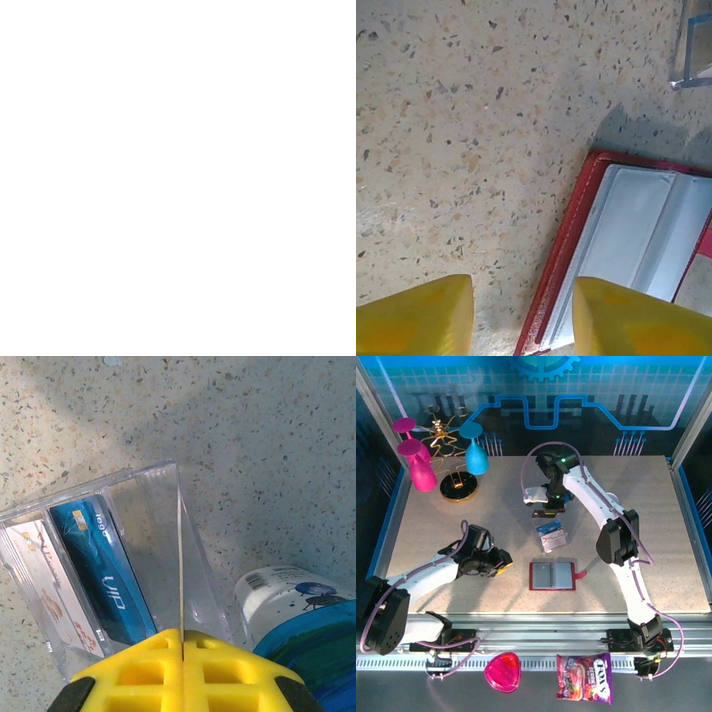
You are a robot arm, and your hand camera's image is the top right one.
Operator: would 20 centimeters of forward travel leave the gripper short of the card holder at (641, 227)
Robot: No
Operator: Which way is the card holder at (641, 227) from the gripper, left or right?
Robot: Right
